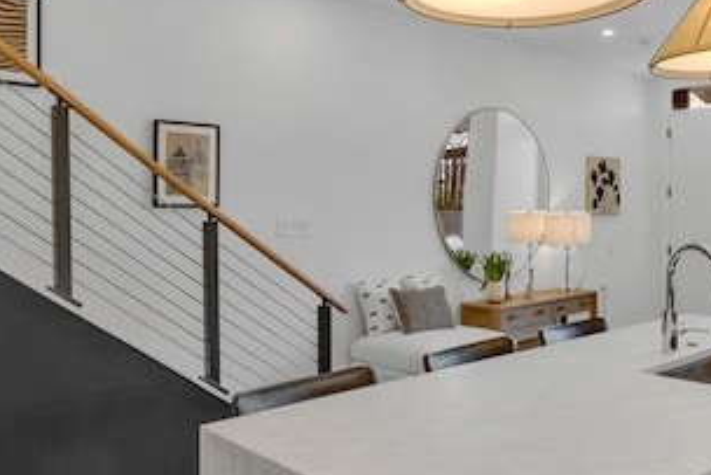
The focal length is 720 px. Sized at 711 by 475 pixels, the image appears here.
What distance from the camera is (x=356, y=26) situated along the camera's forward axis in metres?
4.74

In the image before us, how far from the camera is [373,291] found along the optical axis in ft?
15.5

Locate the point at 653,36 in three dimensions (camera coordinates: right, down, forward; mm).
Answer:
(2403, -1617, 5532)

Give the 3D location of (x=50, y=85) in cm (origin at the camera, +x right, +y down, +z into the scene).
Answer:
(-105, -54, 263)

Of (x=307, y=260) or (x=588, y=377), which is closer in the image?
(x=588, y=377)

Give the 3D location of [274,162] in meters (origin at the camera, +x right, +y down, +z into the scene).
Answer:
(-0.46, -0.45, 4.36)

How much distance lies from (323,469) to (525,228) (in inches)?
158

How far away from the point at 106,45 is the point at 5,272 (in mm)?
1589

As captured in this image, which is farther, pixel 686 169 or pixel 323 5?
pixel 686 169

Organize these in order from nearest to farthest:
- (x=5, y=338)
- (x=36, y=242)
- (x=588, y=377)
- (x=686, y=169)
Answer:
(x=588, y=377) → (x=5, y=338) → (x=36, y=242) → (x=686, y=169)

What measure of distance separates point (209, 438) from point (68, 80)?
8.29 feet

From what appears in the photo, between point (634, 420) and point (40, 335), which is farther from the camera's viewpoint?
point (40, 335)

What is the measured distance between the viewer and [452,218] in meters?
5.32

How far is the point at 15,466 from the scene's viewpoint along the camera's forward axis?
8.80ft

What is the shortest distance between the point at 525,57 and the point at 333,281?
2.64 m

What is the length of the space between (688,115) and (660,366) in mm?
5382

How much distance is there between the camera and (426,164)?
16.9 feet

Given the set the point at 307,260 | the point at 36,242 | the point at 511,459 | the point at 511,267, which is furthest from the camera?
the point at 511,267

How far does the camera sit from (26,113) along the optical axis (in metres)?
3.53

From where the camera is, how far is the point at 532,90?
19.4ft

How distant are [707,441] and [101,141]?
317 cm

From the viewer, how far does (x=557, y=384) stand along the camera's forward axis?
202cm

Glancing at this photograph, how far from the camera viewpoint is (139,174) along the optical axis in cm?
384
